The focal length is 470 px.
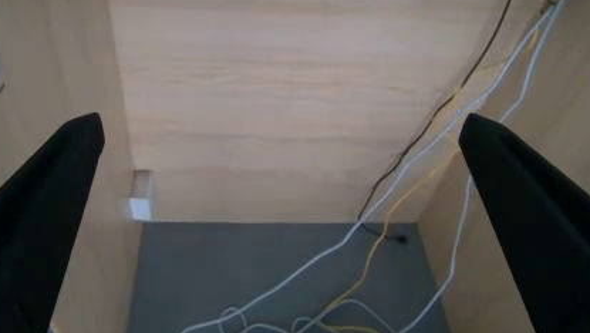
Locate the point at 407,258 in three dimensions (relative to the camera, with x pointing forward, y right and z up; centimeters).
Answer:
(129.3, 29.6, -24.5)

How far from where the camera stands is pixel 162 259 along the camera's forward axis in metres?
1.192

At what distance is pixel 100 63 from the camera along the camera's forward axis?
725 mm

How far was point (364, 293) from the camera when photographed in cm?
121.3

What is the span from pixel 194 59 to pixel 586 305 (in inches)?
33.86

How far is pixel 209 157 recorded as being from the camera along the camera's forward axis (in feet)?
3.587

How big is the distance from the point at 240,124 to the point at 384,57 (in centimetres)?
33.5

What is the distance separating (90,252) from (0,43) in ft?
1.415

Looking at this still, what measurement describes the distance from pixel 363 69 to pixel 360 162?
0.951ft

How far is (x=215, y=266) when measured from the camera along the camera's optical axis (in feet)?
3.935

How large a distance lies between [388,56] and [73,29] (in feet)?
1.930

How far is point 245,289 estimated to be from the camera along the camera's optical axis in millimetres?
1174

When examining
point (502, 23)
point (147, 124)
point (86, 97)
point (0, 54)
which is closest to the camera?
point (0, 54)

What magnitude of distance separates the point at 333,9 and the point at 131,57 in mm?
390

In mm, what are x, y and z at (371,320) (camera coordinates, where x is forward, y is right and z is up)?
(1175, 183, -376)

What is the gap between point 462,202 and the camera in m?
1.140

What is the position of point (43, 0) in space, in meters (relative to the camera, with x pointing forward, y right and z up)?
(0.461, -0.268, 0.176)

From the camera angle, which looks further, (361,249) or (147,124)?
(361,249)

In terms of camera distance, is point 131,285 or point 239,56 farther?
point 131,285

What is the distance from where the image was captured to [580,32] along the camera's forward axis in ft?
2.573

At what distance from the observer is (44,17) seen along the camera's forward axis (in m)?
0.467

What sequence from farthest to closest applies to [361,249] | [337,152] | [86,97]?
[361,249], [337,152], [86,97]

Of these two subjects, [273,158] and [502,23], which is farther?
[273,158]
